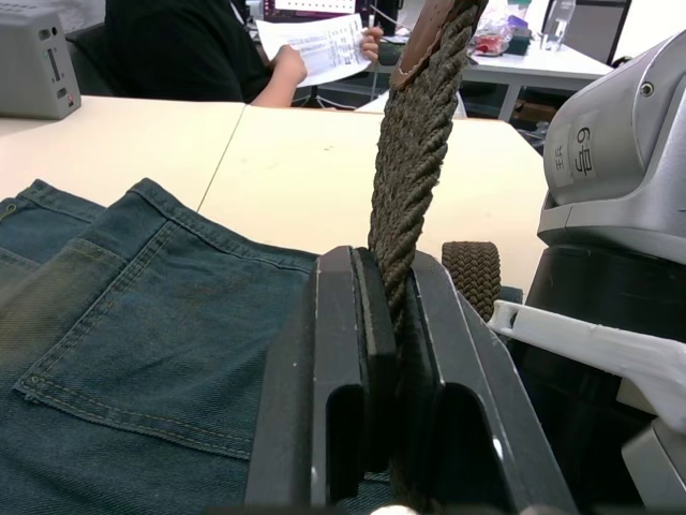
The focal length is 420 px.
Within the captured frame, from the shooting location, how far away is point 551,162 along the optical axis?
0.15 m

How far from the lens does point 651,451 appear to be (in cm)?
9.4

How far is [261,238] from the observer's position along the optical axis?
36.2 cm

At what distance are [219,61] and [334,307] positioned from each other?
35.15 inches

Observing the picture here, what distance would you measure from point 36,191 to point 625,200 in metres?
0.44

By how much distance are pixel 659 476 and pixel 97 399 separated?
22.7cm

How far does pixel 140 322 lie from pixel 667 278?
254 mm

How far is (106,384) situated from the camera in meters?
0.21

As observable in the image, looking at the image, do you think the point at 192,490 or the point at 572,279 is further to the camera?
the point at 192,490

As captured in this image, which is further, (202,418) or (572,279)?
(202,418)

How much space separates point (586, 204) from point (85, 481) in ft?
0.73

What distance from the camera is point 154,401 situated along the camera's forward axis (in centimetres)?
21.2

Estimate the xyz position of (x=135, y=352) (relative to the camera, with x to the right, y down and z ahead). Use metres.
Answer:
(-0.113, 0.055, 0.234)

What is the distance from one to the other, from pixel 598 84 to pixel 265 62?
3.508ft

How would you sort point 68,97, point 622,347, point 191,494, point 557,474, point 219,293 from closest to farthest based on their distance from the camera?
1. point 557,474
2. point 622,347
3. point 191,494
4. point 219,293
5. point 68,97

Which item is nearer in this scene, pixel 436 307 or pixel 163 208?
pixel 436 307

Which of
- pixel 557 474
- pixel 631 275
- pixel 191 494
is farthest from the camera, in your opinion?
pixel 191 494

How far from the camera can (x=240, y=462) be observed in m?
0.19

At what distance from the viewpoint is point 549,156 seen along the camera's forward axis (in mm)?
146

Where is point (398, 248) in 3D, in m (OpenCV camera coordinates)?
(0.010, -0.001, 0.070)

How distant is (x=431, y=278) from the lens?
72 millimetres

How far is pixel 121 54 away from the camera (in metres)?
0.80

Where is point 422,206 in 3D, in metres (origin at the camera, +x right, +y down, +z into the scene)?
(0.014, -0.008, 0.069)
